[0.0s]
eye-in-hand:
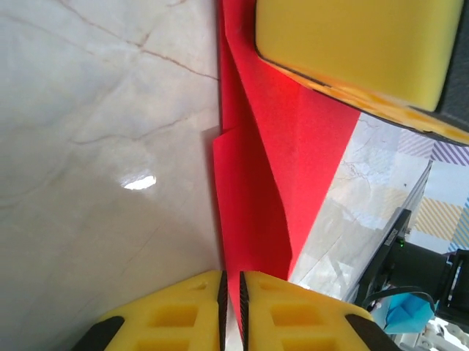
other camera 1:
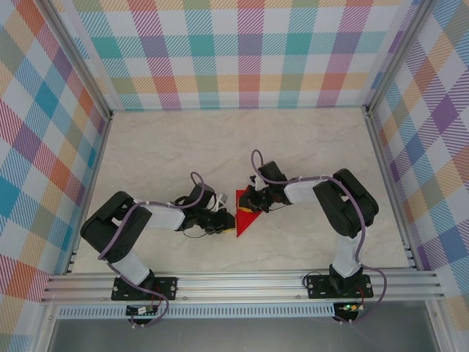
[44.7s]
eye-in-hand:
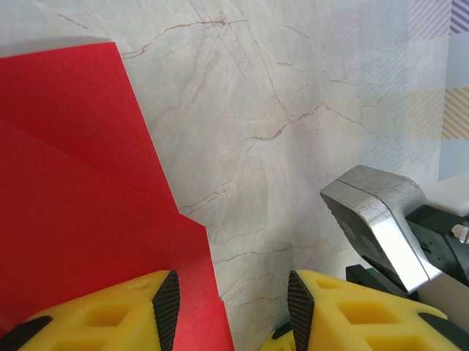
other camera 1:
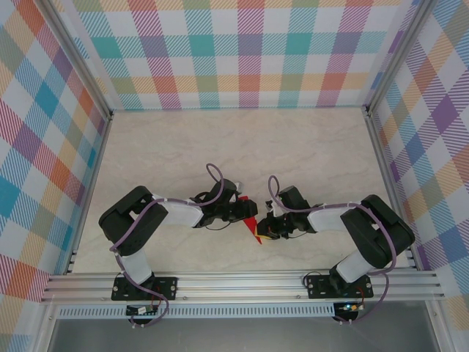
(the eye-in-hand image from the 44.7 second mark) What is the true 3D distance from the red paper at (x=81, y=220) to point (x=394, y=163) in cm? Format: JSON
{"estimate_cm": 28.9}
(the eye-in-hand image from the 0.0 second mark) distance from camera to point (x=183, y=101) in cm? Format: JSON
{"estimate_cm": 6.5}
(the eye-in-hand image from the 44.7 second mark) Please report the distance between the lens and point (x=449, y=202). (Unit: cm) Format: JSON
{"estimate_cm": 9.2}
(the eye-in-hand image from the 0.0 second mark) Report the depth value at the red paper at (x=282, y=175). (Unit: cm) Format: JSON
{"estimate_cm": 9.9}
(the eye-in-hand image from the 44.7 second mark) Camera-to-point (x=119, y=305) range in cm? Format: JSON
{"estimate_cm": 6.9}
